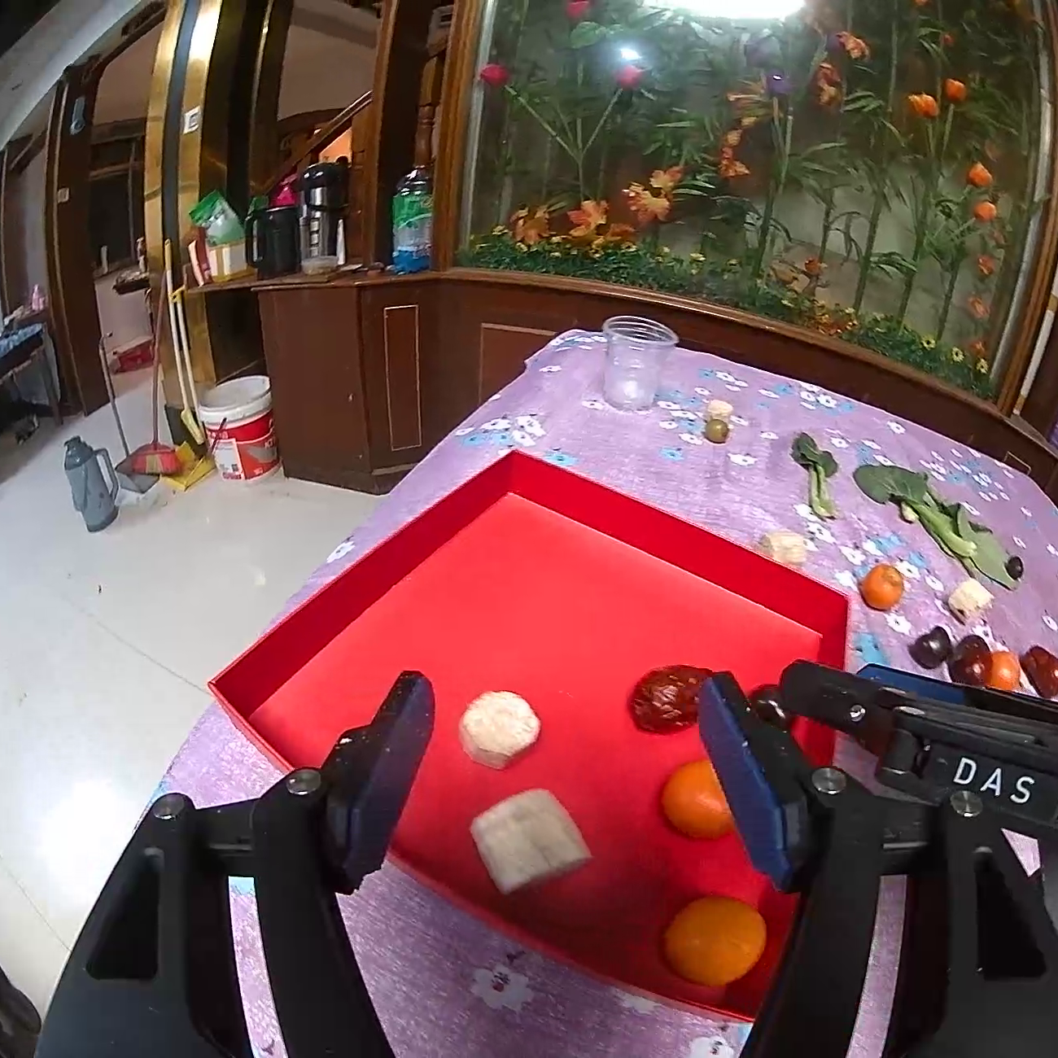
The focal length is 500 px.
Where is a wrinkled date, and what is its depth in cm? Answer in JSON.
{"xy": [661, 703], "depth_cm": 20.7}
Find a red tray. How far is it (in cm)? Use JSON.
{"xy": [544, 585], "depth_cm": 27.7}
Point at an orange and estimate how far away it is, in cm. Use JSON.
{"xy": [692, 802], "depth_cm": 16.7}
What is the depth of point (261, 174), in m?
1.266
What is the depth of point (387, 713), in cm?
9.6
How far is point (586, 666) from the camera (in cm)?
24.0
